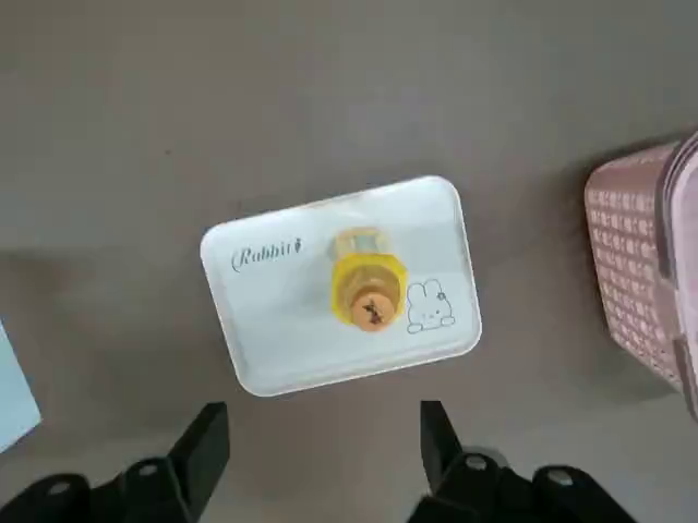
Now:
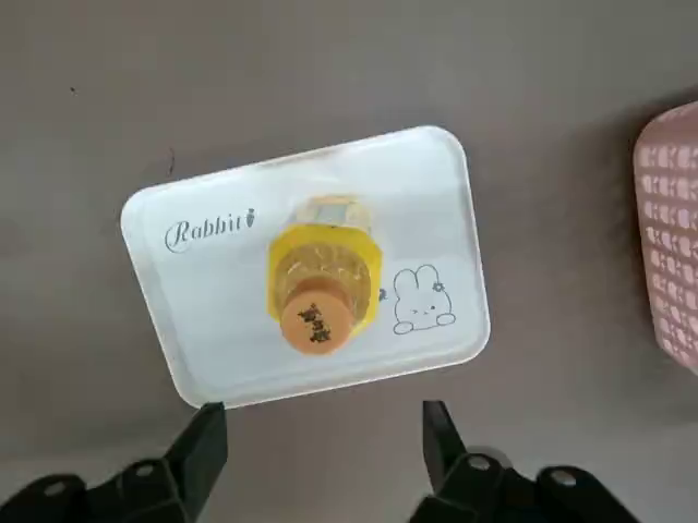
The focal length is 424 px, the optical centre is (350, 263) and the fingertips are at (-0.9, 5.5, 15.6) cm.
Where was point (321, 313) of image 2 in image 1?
[376, 307]
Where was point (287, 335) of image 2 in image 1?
[355, 321]
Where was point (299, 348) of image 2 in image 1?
[363, 328]
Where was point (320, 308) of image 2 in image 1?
[375, 304]
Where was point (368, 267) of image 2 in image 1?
[399, 279]
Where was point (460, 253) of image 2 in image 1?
[457, 270]
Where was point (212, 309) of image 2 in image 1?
[267, 316]
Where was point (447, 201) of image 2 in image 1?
[447, 231]
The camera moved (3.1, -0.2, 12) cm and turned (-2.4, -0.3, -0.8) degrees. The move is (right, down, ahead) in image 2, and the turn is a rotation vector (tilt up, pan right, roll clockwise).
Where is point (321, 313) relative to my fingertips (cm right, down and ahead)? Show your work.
In image 1: (376, 307)
Lens distortion: small
With the camera's turn undone = (376, 307) rotated by (2.4, 0.3, 0.8) degrees = (378, 290)
Disparity in x = 378 − 321 = 57 px
Pixels from centre = 378 − 350 = 28 px
Depth = (focal length × move right − pixels from centre × move ahead) / disparity = (424 × 3.1 − 28 × 12) / 57 = (1314.4 − 336) / 57 = 978.4 / 57 = 17.2 cm
Right of the camera = (x − centre x) × depth / focal length = (321 − 350) × 17.2 / 424 = -1.2 cm
Down from the camera = (y − centre y) × depth / focal length = (313 − 263) × 17.2 / 424 = 2.0 cm
Offset = (right, down, depth) − fingertips = (-1.2, 2.0, 17.2) − (-0.9, 5.5, 15.6) = (-0.3, -3.5, 1.6) cm
Between the fingers? no
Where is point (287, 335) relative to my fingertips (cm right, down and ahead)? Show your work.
In image 1: (355, 321)
Lens distortion: small
With the camera's turn undone = (355, 321) rotated by (2.4, 0.3, 0.8) degrees = (357, 303)
Disparity in x = 357 − 287 = 70 px
Pixels from centre = 357 − 350 = 7 px
Depth = (focal length × move right − pixels from centre × move ahead) / disparity = (424 × 3.1 − 7 × 12) / 70 = (1314.4 − 84) / 70 = 1230.4 / 70 = 17.6 cm
Right of the camera = (x − centre x) × depth / focal length = (287 − 350) × 17.6 / 424 = -2.6 cm
Down from the camera = (y − centre y) × depth / focal length = (335 − 263) × 17.6 / 424 = 3.0 cm
Offset = (right, down, depth) − fingertips = (-2.6, 3.0, 17.6) − (-0.9, 5.5, 15.6) = (-1.7, -2.5, 2.0) cm
Between the fingers? no
